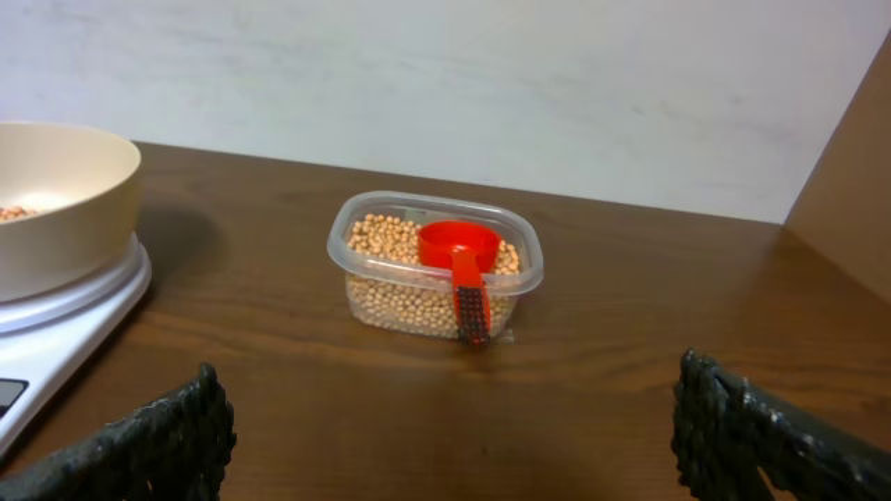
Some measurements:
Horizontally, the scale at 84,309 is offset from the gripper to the left.
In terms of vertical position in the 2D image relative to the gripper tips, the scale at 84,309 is further up.
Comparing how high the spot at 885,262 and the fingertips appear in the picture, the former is higher.
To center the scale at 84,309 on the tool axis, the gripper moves 23.4 cm left and 8.6 cm down.
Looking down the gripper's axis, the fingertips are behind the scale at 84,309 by 17.5 cm.
